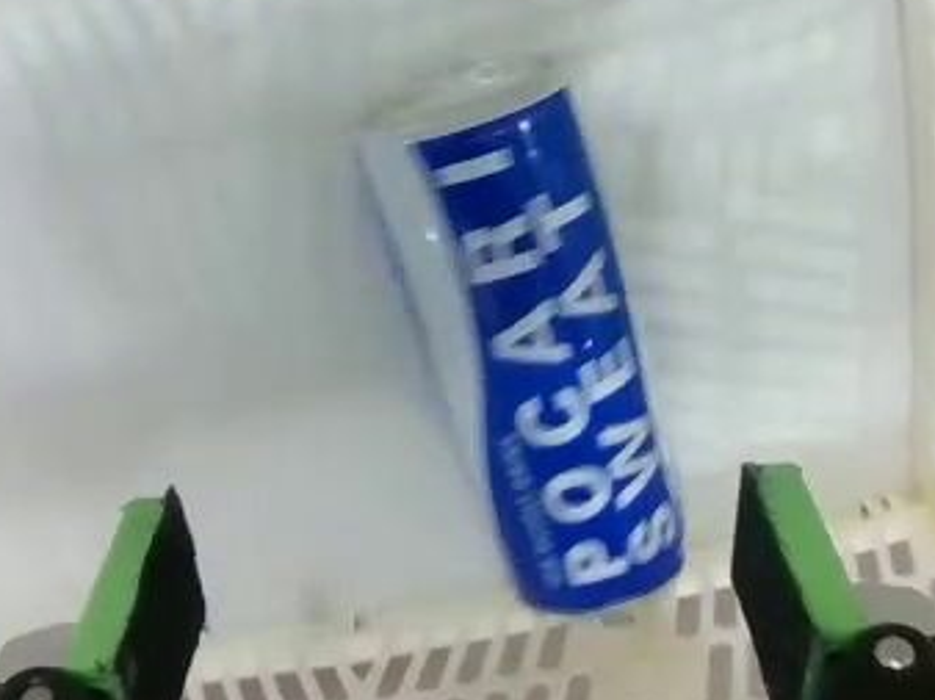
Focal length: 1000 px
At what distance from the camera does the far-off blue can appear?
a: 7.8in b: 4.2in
a
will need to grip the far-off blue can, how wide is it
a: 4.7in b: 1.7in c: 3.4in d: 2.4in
b
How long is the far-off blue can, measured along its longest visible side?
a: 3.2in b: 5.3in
b
